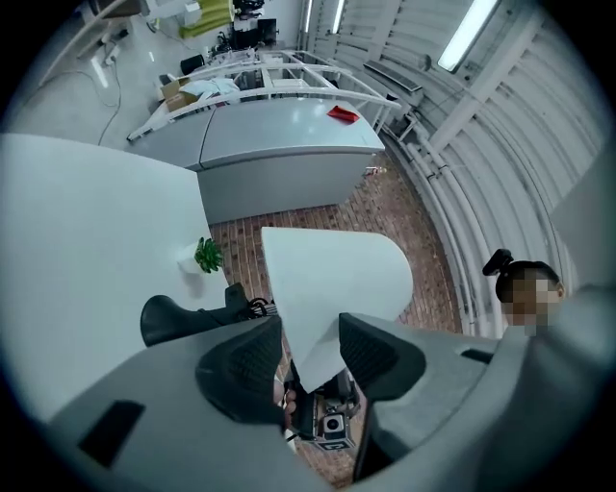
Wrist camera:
Which of the spot at pixel <346, 167> and the spot at pixel <209, 181> is at the front, depth-wise?
the spot at pixel <209, 181>
farther from camera: the spot at pixel <338, 148> than the spot at pixel <429, 144>?
no
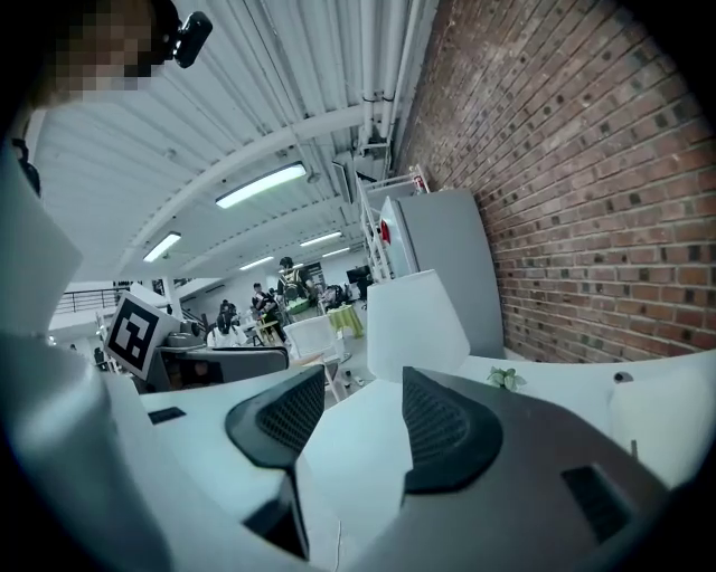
farther from camera: the spot at pixel <294, 207> than the spot at pixel <321, 268>?
no
